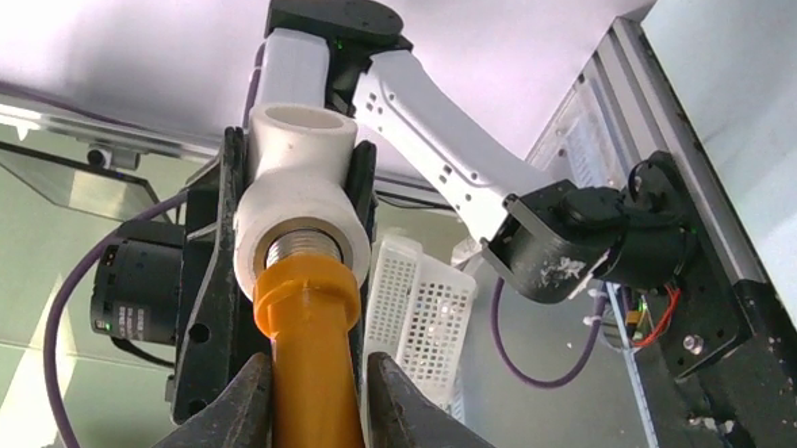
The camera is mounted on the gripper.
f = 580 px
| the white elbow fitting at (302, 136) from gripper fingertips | 5.8 centimetres |
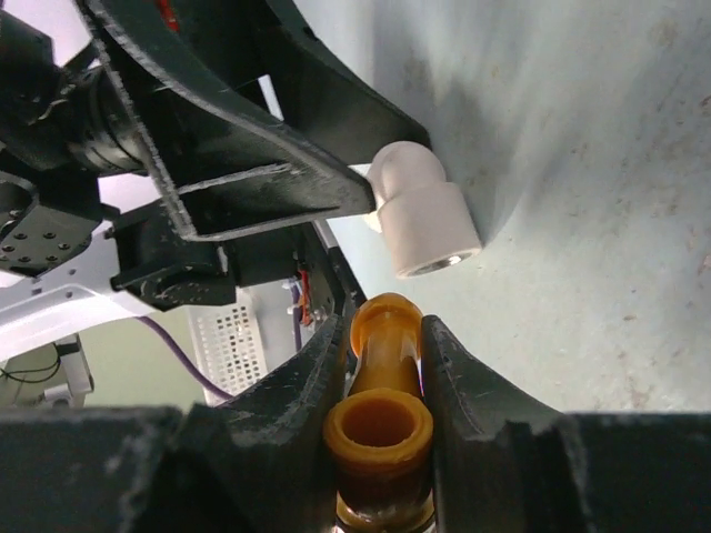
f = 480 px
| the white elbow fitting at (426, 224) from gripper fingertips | 5.7 centimetres |
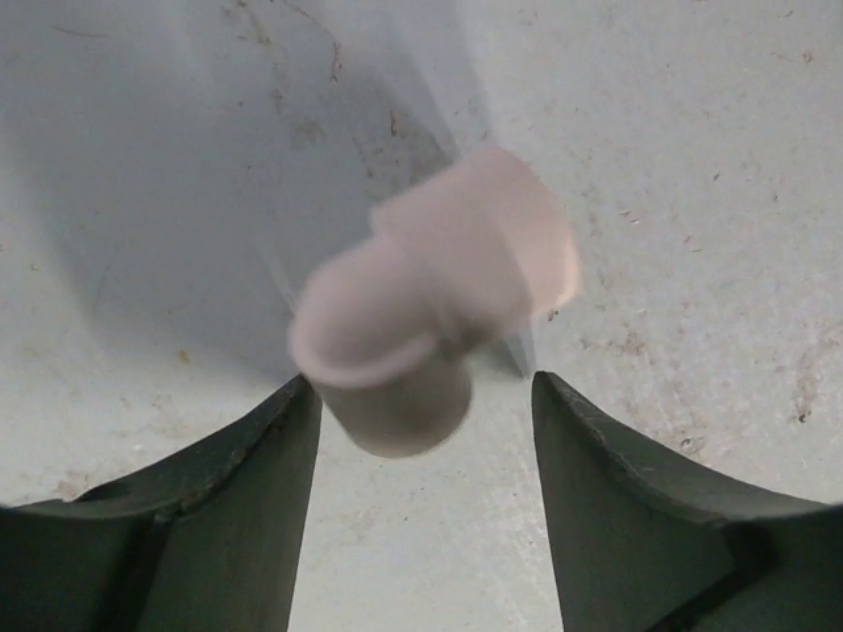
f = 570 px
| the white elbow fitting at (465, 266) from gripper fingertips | 4.0 centimetres |
